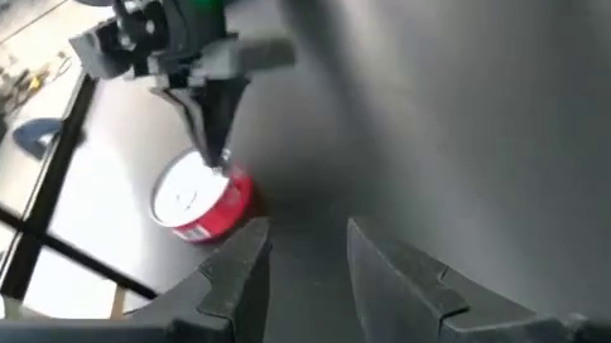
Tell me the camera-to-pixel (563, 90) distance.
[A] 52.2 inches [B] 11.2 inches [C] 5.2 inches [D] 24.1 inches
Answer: [B]
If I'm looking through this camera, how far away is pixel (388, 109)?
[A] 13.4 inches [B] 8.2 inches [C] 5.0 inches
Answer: [A]
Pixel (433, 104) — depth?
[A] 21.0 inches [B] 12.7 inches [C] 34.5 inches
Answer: [B]
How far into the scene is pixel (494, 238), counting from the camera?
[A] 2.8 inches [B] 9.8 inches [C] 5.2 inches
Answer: [B]
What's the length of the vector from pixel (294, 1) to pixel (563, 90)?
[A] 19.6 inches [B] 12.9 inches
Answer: [B]
